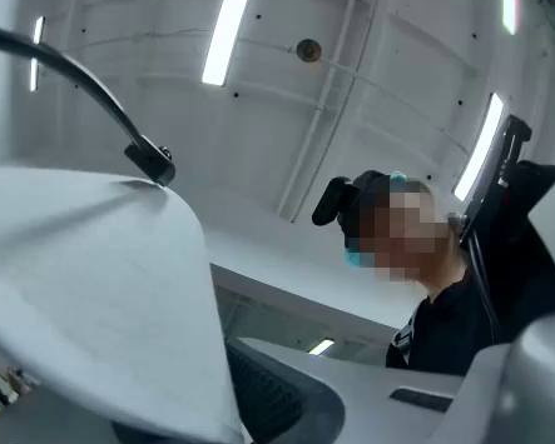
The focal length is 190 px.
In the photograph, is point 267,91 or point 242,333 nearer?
point 267,91

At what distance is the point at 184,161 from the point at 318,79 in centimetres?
190.3

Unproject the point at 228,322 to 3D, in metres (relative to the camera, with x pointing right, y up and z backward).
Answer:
(-0.854, -1.886, -3.151)

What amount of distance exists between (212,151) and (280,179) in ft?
3.057

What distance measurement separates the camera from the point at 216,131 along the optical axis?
7.189ft

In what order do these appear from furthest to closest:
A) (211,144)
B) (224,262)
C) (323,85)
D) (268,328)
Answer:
(268,328) → (211,144) → (323,85) → (224,262)

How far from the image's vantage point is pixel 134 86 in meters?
1.878

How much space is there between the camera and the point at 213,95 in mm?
2012

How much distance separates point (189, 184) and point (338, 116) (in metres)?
1.949

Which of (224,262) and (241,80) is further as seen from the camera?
(241,80)

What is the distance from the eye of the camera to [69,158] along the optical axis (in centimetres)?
201.0

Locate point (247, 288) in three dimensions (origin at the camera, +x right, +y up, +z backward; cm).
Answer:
(-22.3, -52.1, -140.9)

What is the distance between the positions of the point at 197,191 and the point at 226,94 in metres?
1.268

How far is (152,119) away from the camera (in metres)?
2.084

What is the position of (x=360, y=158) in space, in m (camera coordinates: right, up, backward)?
(0.988, 0.755, -2.232)

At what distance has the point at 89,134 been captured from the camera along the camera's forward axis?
2.026 m

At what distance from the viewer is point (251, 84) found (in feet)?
6.336

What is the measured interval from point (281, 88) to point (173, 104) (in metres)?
1.353

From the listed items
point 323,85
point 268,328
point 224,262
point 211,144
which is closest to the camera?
point 224,262

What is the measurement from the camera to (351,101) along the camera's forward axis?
1797 mm

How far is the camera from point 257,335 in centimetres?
326.1

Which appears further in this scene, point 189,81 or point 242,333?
point 242,333

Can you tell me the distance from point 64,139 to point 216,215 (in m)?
3.407
